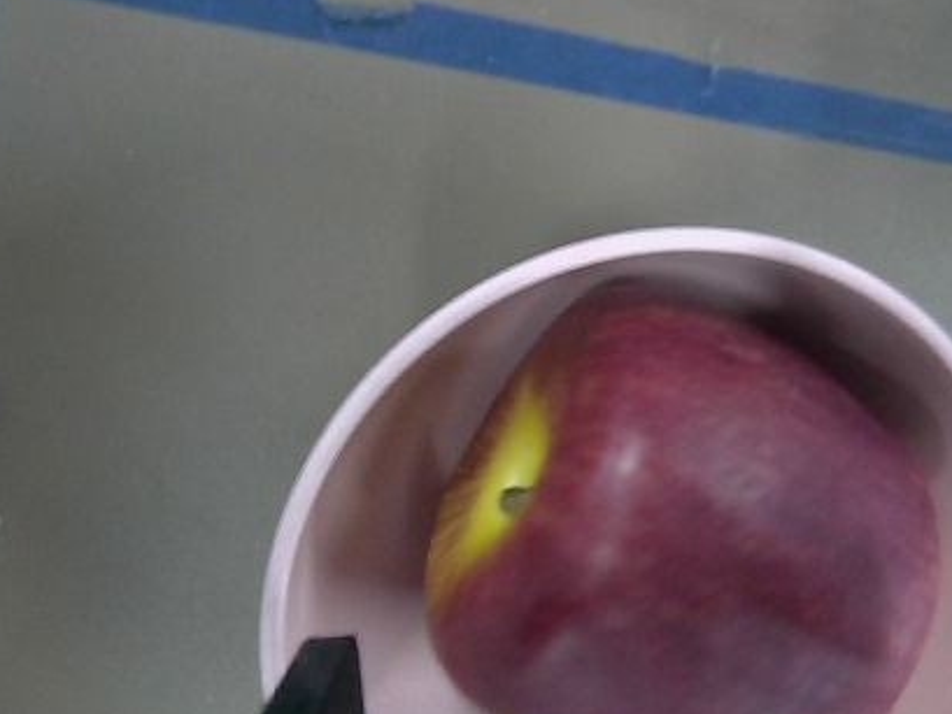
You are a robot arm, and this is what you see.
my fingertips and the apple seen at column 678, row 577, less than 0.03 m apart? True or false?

true

